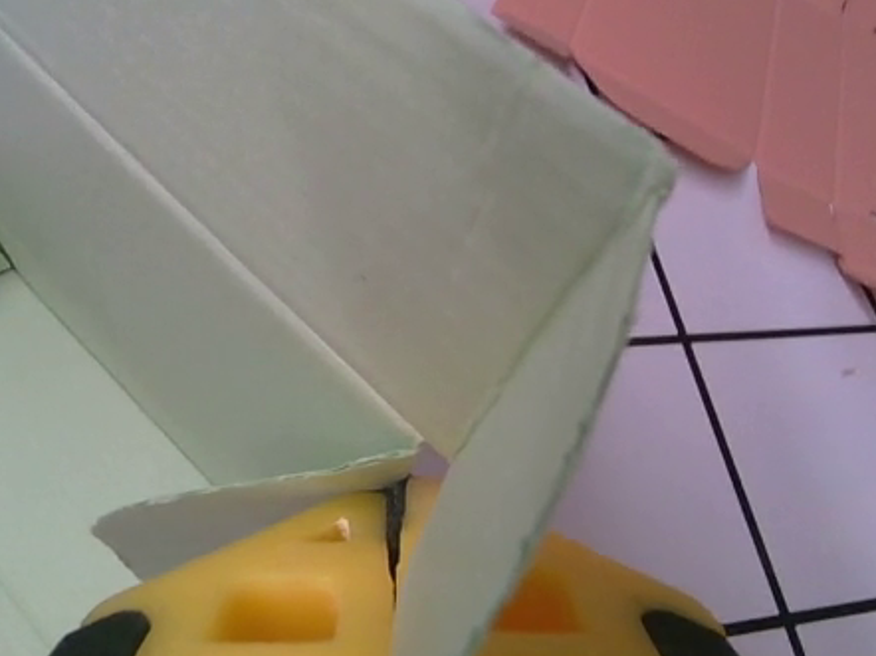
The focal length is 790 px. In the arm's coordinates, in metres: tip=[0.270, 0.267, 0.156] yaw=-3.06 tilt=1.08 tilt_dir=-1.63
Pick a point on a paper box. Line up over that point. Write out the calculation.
Paper box: at (286, 232)
Going straight down, the gripper lands at: (393, 535)
Gap right in the picture: about -0.018 m
Gap up in the picture: about 0.021 m
Picture right, in the arm's axes = (cos(yaw), sin(yaw)) = (cos(-3.06), sin(-3.06)) = (-0.997, -0.082)
Picture up, in the arm's axes = (-sin(yaw), cos(yaw)) = (0.082, -0.997)
Move = gap right * picture right + gap up * picture up = -0.018 * (-0.997, -0.082) + 0.021 * (0.082, -0.997) = (0.020, -0.019) m
New position = tip + move = (0.270, 0.267) + (0.020, -0.019) = (0.290, 0.248) m
Length of the move = sqrt(0.020^2 + (-0.019)^2) = 0.028 m
Lined up before the move (within 0.02 m)? 0.028 >= 0.02, so no
